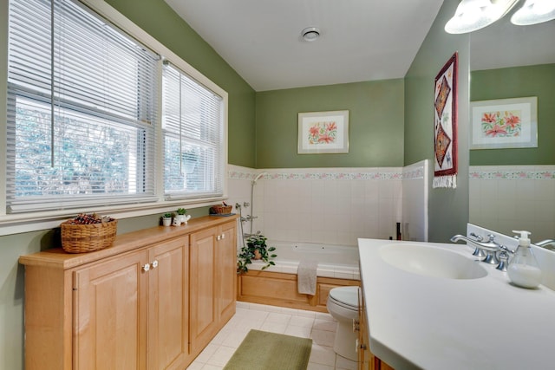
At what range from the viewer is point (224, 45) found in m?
2.39

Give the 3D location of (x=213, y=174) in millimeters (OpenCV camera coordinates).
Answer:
(-626, -102, 2479)

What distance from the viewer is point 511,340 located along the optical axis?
1.84 feet

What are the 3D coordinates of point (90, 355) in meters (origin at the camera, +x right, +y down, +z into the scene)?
(-0.77, 0.71, 1.05)

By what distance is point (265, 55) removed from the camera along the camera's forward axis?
2592 mm

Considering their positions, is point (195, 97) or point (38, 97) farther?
point (195, 97)

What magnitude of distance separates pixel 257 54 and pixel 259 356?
269 centimetres

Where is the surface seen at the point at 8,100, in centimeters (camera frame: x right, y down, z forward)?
(-103, -33, 97)

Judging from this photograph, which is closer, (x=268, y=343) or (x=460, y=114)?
(x=460, y=114)

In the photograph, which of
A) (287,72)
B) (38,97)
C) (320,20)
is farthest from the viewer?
(287,72)

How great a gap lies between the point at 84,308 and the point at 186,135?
4.51 feet

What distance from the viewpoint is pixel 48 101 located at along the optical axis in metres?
1.10

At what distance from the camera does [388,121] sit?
3.16 meters

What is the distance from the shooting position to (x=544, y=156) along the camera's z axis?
3.05 ft

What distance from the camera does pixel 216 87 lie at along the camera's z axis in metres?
2.44

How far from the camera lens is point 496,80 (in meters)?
1.17

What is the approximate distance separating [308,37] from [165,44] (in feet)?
3.88

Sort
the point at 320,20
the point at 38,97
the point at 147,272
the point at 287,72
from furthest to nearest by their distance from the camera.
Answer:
the point at 287,72 → the point at 320,20 → the point at 147,272 → the point at 38,97

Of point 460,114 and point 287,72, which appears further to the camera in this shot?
point 287,72

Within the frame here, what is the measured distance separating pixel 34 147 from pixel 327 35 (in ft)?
7.20

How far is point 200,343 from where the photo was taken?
1.86 meters

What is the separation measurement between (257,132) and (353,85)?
1405 mm

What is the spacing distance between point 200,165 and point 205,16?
1182mm
